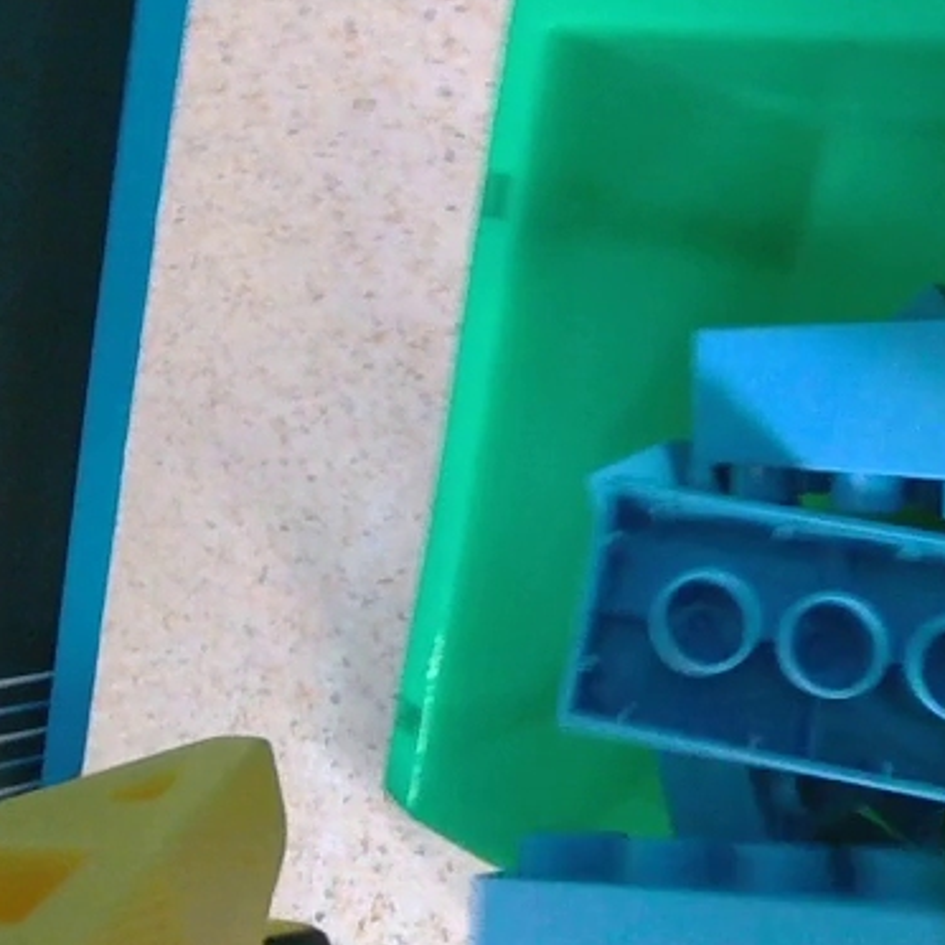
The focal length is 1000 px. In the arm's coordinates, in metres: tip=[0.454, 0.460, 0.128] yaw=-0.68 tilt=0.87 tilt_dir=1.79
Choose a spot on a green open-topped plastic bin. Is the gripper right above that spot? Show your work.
Green open-topped plastic bin: at (547, 303)
Going straight down, the gripper lands at: (816, 708)
Gap right in the picture ≈ -0.047 m
Gap up in the picture ≈ 0.053 m
Picture right, in the arm's axes = (cos(yaw), sin(yaw)) = (cos(-0.68), sin(-0.68)) = (0.778, -0.629)
Picture up, in the arm's axes = (-sin(yaw), cos(yaw)) = (0.629, 0.778)
Move = gap right * picture right + gap up * picture up = -0.047 * (0.778, -0.629) + 0.053 * (0.629, 0.778) = (-0.003, 0.071) m
Target = tip + move = (0.454, 0.460) + (-0.003, 0.071) = (0.451, 0.531) m
Distance to move = sqrt((-0.003)^2 + 0.071^2) = 0.071 m
Lined up (within 0.02 m)? 0.071 >= 0.02, so no
